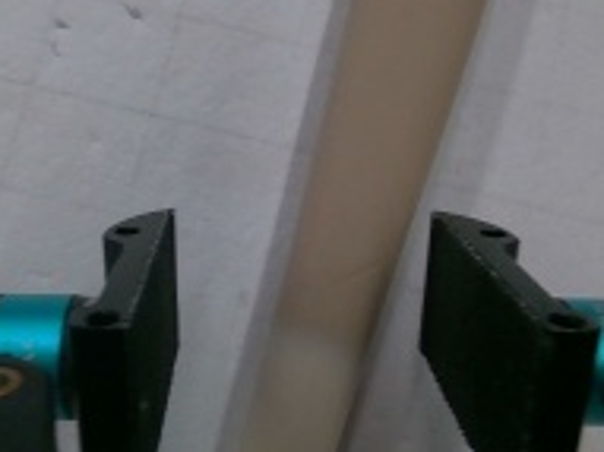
Pixel x=592, y=229 and the handle @ x=358, y=172 are 0.052 m apart.
Relative to the camera, pixel x=109, y=23 sits at a depth of 0.128 m.
From where the picture was taken, the handle @ x=358, y=172 is about 0.104 m away.
Of pixel x=390, y=418 and pixel x=453, y=314, the lower depth value goes to pixel x=453, y=314.
